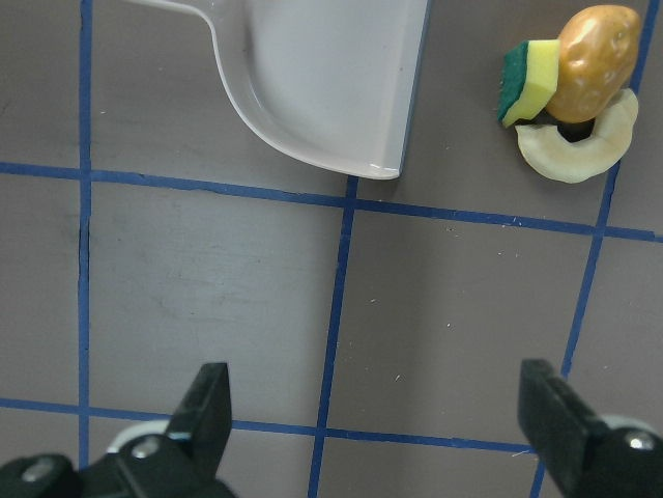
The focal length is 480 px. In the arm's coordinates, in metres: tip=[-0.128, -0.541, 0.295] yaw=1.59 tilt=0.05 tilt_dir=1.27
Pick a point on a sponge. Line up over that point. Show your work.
Sponge: at (530, 70)
Spot straight below the gripper: (343, 219)
Offset right in the image ≈ 0.149 m
Offset up in the image ≈ 0.123 m
Image right, in the arm's axes = (cos(yaw), sin(yaw)) = (cos(1.59), sin(1.59)) = (-0.019, 1.000)
Image up, in the arm's axes = (-sin(yaw), cos(yaw)) = (-1.000, -0.019)
Move = offset right × image right + offset up × image up = 0.149 × (-0.019, 1.000) + 0.123 × (-1.000, -0.019) = (-0.126, 0.147) m
New position = tip + move = (-0.128, -0.541) + (-0.126, 0.147) = (-0.254, -0.394) m
Distance to move = √((-0.126)² + 0.147²) = 0.194 m
Already lined up (within 0.02 m)? 0.194 ≥ 0.02, so no
